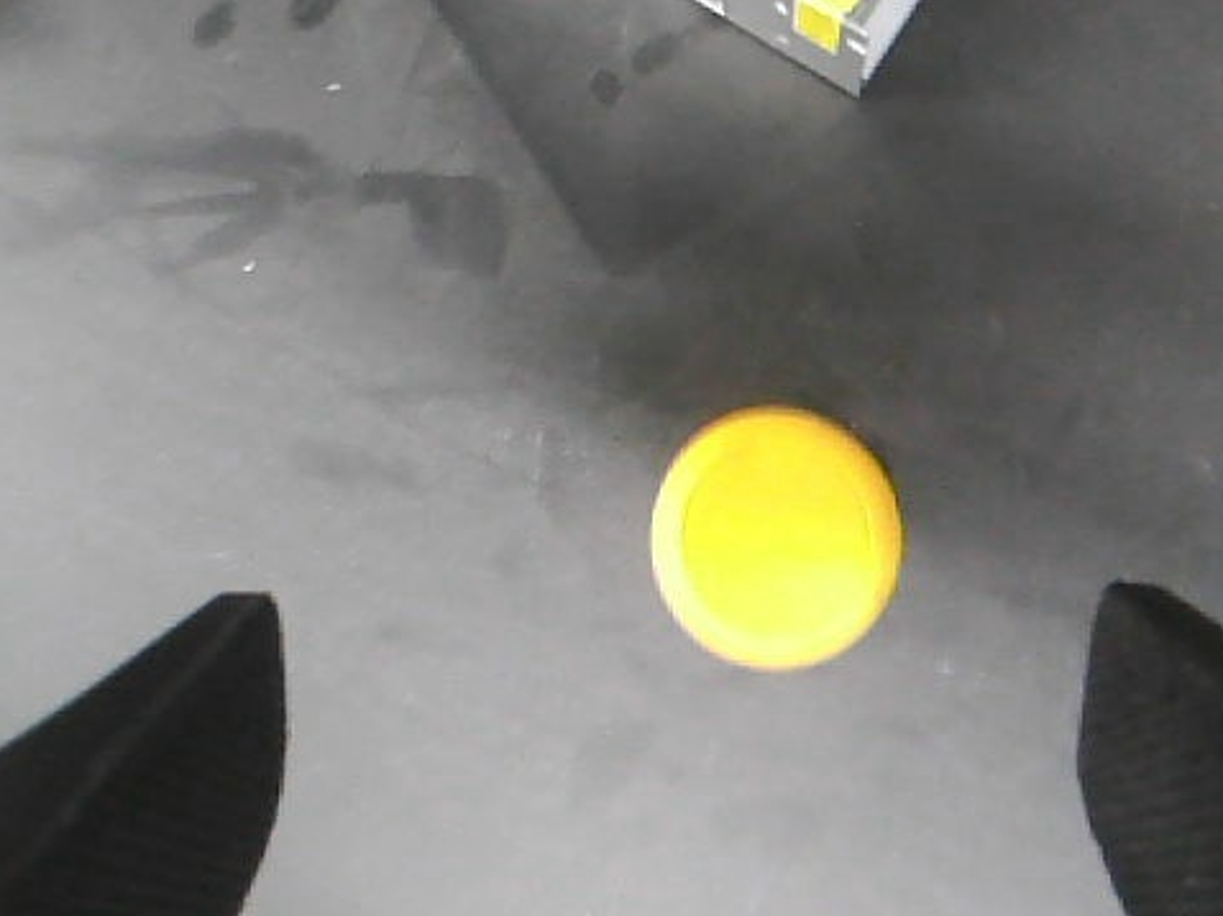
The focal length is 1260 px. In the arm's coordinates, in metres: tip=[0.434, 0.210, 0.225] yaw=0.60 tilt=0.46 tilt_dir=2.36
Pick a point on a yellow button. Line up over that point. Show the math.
Yellow button: at (776, 510)
Going straight down, the gripper lands at: (723, 597)
Gap right in the picture ≈ 0.008 m
Gap up in the picture ≈ 0.014 m
Picture right, in the arm's axes = (cos(yaw), sin(yaw)) = (cos(0.60), sin(0.60)) = (0.825, 0.565)
Picture up, in the arm's axes = (-sin(yaw), cos(yaw)) = (-0.565, 0.825)
Move = gap right · picture right + gap up · picture up = 0.008 · (0.825, 0.565) + 0.014 · (-0.565, 0.825) = (-0.001, 0.016) m
Target = tip + move = (0.434, 0.210) + (-0.001, 0.016) = (0.433, 0.226) m
Length of the move = √((-0.001)² + 0.016²) = 0.016 m
Lined up to begin with (within 0.02 m)? 0.016 < 0.02, so yes
